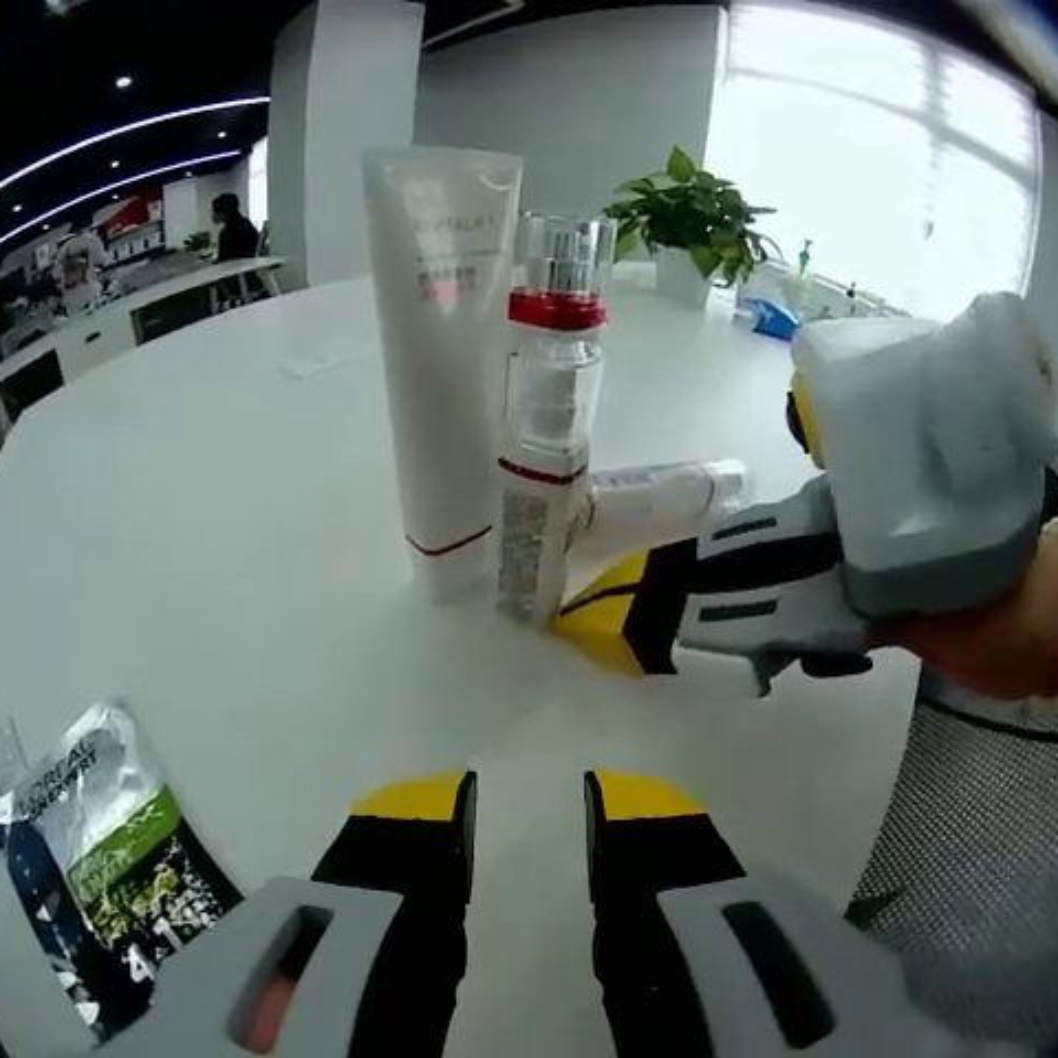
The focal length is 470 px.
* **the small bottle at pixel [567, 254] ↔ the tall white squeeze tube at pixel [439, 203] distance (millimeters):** 64
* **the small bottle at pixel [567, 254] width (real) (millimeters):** 29
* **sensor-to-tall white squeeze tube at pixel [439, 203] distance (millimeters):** 108
